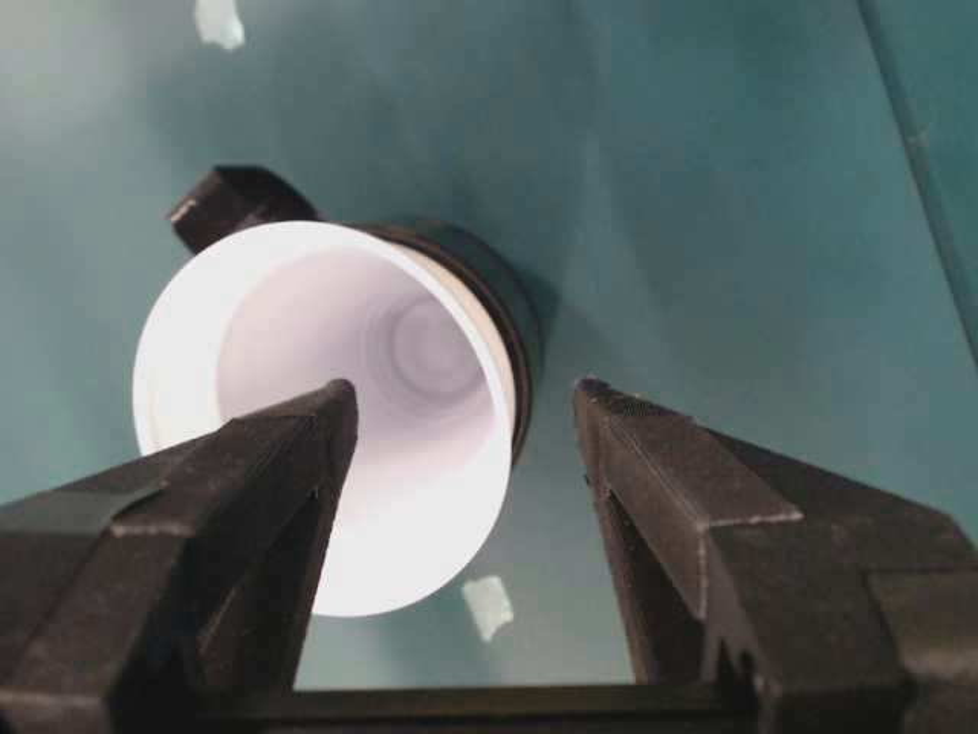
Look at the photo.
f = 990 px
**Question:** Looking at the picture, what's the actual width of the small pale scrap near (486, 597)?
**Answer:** The real-world width of the small pale scrap near (486, 597) is close to 1.2 centimetres.

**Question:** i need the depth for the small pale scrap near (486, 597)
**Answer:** In camera coordinates, the small pale scrap near (486, 597) has a depth of 29.5 centimetres.

